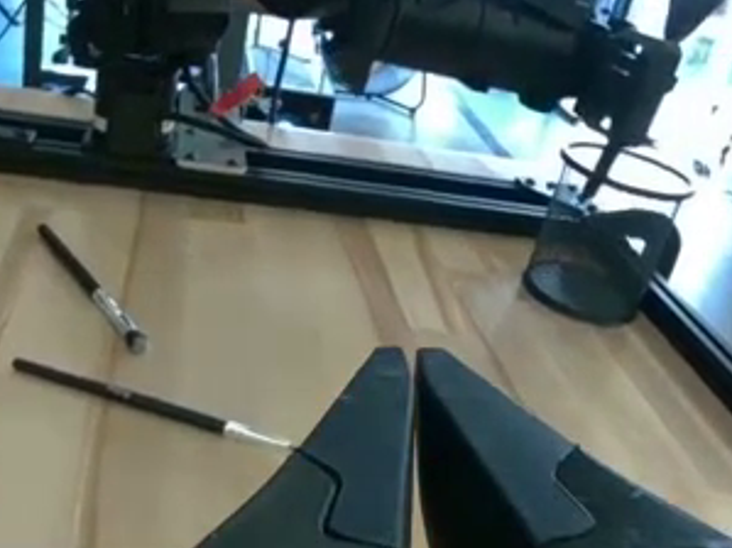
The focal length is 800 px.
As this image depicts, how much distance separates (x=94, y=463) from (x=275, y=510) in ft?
0.947

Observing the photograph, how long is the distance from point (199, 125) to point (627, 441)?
0.368 metres

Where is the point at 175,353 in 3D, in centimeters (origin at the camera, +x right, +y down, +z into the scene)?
(-9.7, 4.0, 40.4)

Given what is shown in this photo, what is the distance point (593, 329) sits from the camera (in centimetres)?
52.3

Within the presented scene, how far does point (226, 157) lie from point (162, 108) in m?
0.060

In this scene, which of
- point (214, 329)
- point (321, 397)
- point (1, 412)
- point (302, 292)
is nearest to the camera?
point (1, 412)

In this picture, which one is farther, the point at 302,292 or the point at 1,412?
the point at 302,292

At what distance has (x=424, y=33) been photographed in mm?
410

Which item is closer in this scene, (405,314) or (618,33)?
(618,33)

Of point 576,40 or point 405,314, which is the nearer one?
point 576,40

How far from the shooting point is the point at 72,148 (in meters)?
0.553

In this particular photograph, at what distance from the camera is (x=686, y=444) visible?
0.432m

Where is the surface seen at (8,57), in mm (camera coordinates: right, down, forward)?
(-1026, -621, 2239)

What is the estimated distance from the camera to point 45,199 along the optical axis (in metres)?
0.520

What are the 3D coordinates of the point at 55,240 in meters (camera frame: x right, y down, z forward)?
(-0.184, -0.020, 0.466)

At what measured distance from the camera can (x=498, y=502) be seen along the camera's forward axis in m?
0.069

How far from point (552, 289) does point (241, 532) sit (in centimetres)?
49.6

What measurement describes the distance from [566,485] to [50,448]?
303 millimetres

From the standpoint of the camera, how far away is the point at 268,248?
0.527m

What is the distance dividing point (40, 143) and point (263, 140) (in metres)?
0.177

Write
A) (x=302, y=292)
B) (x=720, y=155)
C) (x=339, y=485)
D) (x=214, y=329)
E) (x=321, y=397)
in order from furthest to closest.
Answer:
(x=720, y=155) > (x=302, y=292) > (x=214, y=329) > (x=321, y=397) > (x=339, y=485)

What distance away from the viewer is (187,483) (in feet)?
1.077

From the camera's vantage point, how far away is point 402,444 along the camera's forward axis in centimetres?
7.7
